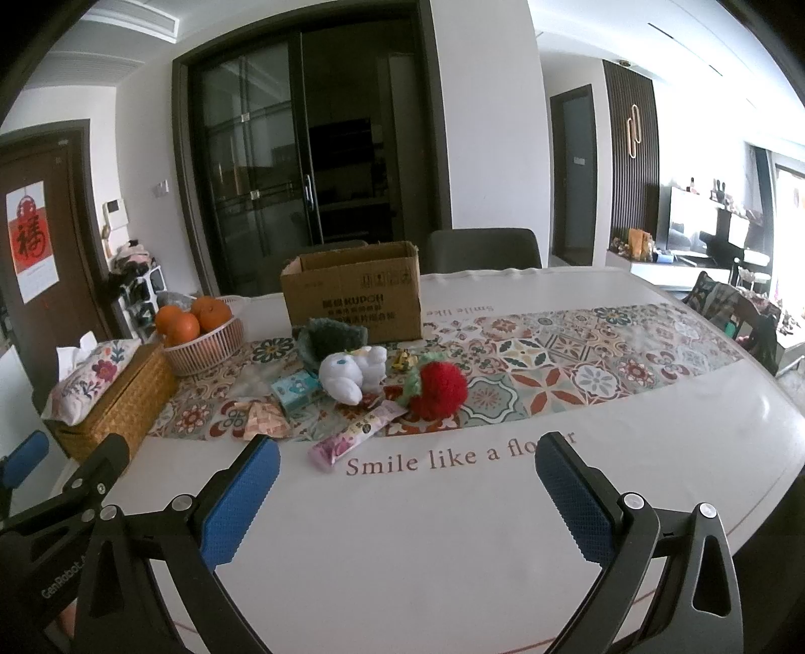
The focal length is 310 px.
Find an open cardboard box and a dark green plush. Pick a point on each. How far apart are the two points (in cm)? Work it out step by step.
Open cardboard box: pixel (352, 297), depth ≈ 51.4 cm
Dark green plush: pixel (330, 337), depth ≈ 49.2 cm
Offset in the image plane ≈ 7.6 cm
Depth offset = 51.4 - 49.2 = 2.2 cm
Total distance = √(offset in the image plane² + depth offset²) = √(7.6² + 2.2²) = 7.9 cm
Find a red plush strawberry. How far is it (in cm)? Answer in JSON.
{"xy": [440, 390], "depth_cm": 37.5}
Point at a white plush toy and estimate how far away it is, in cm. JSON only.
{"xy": [352, 375], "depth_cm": 39.2}
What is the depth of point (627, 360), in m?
0.449
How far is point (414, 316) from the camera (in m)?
0.542
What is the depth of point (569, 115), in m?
2.378
